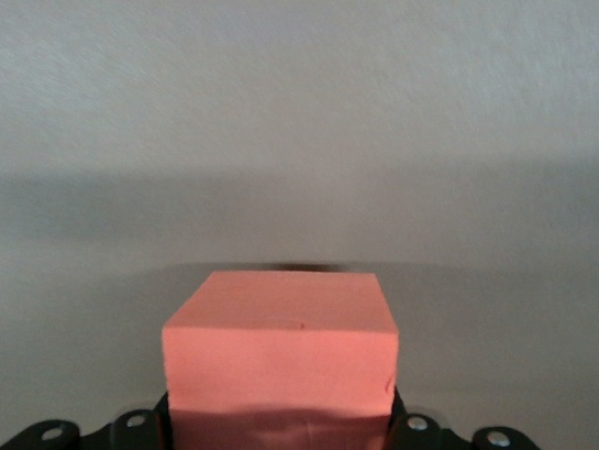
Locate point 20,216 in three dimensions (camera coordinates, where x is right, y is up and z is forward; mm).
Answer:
(-127, 4, 197)

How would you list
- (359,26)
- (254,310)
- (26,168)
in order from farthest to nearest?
(26,168) > (359,26) > (254,310)

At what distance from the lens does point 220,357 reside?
0.112 metres

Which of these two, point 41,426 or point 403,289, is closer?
point 41,426

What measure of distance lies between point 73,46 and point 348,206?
0.435 ft

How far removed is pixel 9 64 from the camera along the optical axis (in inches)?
7.19

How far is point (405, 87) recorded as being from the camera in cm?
17.4

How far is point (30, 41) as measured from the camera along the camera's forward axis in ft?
0.590

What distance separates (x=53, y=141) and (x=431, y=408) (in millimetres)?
214

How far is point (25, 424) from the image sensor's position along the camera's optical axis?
223 millimetres

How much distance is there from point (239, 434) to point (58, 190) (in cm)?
14.0

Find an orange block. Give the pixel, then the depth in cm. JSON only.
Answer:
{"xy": [279, 362], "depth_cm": 11.2}

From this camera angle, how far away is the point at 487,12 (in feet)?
0.543

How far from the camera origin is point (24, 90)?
0.185m

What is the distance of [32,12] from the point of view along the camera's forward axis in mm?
177

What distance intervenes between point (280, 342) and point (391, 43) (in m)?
0.126

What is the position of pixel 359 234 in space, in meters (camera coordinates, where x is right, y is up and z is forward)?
(0.027, -0.004, 0.189)

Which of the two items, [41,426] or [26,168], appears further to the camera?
[26,168]
